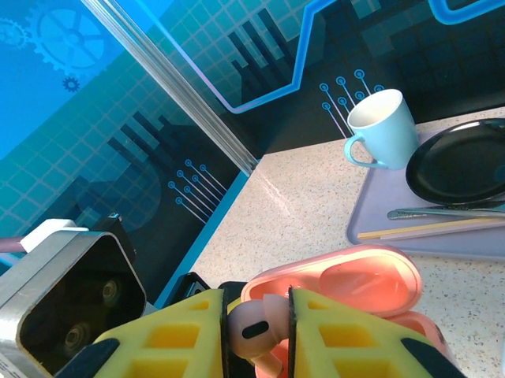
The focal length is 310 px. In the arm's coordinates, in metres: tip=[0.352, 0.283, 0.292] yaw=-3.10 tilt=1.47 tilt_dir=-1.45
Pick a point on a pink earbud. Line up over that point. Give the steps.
Pink earbud: pixel (258, 323)
Spot straight below the gripper: (258, 306)
Offset right in the picture ~ 0.003 m
Offset up in the picture ~ -0.008 m
Picture right, in the arm's axes = (cos(yaw), sin(yaw)) = (cos(-3.10), sin(-3.10)) = (-0.999, -0.042)
Picture up, in the arm's axes = (-sin(yaw), cos(yaw)) = (0.042, -0.999)
Move = offset right * picture right + offset up * picture up = 0.003 * (-0.999, -0.042) + (-0.008) * (0.042, -0.999) = (-0.003, 0.008) m
Goal = tip + move = (0.352, 0.283) + (-0.003, 0.008) = (0.349, 0.291) m
Distance to move = sqrt((-0.003)**2 + 0.008**2) = 0.009 m
Lined up before moving (within 0.02 m)? 0.009 < 0.02, so yes
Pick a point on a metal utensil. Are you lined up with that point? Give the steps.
Metal utensil: pixel (491, 209)
Spot straight below the gripper: (258, 306)
Offset right in the picture ~ 0.133 m
Offset up in the picture ~ 0.216 m
Picture right, in the arm's axes = (cos(yaw), sin(yaw)) = (cos(-3.10), sin(-3.10)) = (-0.999, -0.042)
Picture up, in the arm's axes = (-sin(yaw), cos(yaw)) = (0.042, -0.999)
Move = offset right * picture right + offset up * picture up = 0.133 * (-0.999, -0.042) + 0.216 * (0.042, -0.999) = (-0.124, -0.221) m
Goal = tip + move = (0.352, 0.283) + (-0.124, -0.221) = (0.228, 0.062) m
Distance to move = sqrt((-0.124)**2 + (-0.221)**2) = 0.253 m
Lined up (within 0.02 m)? 0.253 >= 0.02, so no
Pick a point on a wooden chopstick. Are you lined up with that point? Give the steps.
Wooden chopstick: pixel (454, 226)
Spot straight below the gripper: (258, 306)
Offset right in the picture ~ 0.092 m
Offset up in the picture ~ 0.215 m
Picture right, in the arm's axes = (cos(yaw), sin(yaw)) = (cos(-3.10), sin(-3.10)) = (-0.999, -0.042)
Picture up, in the arm's axes = (-sin(yaw), cos(yaw)) = (0.042, -0.999)
Move = offset right * picture right + offset up * picture up = 0.092 * (-0.999, -0.042) + 0.215 * (0.042, -0.999) = (-0.083, -0.219) m
Goal = tip + move = (0.352, 0.283) + (-0.083, -0.219) = (0.269, 0.064) m
Distance to move = sqrt((-0.083)**2 + (-0.219)**2) = 0.234 m
Lined up (within 0.02 m)? 0.234 >= 0.02, so no
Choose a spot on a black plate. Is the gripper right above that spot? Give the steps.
Black plate: pixel (456, 167)
Spot straight below the gripper: (258, 306)
Offset right in the picture ~ 0.140 m
Offset up in the picture ~ 0.299 m
Picture right, in the arm's axes = (cos(yaw), sin(yaw)) = (cos(-3.10), sin(-3.10)) = (-0.999, -0.042)
Picture up, in the arm's axes = (-sin(yaw), cos(yaw)) = (0.042, -0.999)
Move = offset right * picture right + offset up * picture up = 0.140 * (-0.999, -0.042) + 0.299 * (0.042, -0.999) = (-0.127, -0.305) m
Goal = tip + move = (0.352, 0.283) + (-0.127, -0.305) = (0.225, -0.022) m
Distance to move = sqrt((-0.127)**2 + (-0.305)**2) = 0.330 m
Lined up (within 0.02 m)? 0.330 >= 0.02, so no
